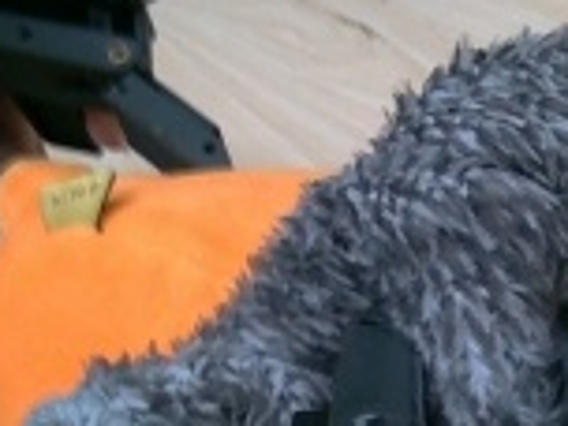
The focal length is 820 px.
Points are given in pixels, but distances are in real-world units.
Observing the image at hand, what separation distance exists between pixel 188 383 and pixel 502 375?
1.39 inches

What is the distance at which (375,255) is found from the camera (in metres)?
0.087

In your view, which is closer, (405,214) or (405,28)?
(405,214)

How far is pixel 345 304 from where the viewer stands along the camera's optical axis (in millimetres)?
89

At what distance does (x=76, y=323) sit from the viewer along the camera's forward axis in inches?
5.50

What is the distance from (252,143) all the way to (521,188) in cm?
29.8

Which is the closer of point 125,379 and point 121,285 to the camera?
point 125,379

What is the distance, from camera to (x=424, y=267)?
0.085 meters

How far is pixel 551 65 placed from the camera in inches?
3.58

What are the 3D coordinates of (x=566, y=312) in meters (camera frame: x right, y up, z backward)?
(0.032, -0.011, -0.088)

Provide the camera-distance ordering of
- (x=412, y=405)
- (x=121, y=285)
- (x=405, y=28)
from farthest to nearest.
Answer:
(x=405, y=28) → (x=121, y=285) → (x=412, y=405)

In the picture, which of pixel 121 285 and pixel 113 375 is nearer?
pixel 113 375

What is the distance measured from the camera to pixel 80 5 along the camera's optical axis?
0.700 ft

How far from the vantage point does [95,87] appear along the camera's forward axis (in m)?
0.201

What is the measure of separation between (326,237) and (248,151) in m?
0.288

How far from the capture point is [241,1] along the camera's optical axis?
51.9 cm

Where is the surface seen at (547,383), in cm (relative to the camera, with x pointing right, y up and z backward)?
(2.7, -1.7, -7.9)

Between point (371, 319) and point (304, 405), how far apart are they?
1.2 centimetres

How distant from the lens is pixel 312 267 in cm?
9.1

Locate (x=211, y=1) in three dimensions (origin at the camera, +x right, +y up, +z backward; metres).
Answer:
(-0.043, 0.130, -0.536)

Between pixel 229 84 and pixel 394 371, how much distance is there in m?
0.369

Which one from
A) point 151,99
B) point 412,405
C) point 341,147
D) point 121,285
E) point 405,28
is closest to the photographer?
point 412,405

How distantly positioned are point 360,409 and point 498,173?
3.0 cm
